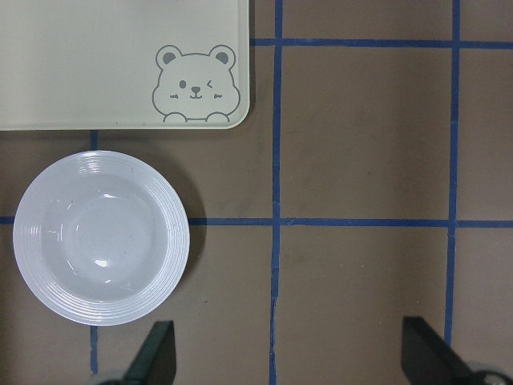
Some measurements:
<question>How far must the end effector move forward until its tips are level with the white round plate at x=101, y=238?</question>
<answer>The white round plate at x=101, y=238 is 13.2 inches ahead.</answer>
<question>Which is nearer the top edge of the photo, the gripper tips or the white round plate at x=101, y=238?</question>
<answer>The white round plate at x=101, y=238 is nearer the top of the photo than the gripper tips.</answer>
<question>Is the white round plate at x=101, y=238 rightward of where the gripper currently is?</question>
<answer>No.</answer>
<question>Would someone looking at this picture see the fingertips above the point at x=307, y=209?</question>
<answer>No.</answer>
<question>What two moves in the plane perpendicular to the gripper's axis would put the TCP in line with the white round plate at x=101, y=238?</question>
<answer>The gripper should go 8.8 inches left and 1.6 inches down.</answer>
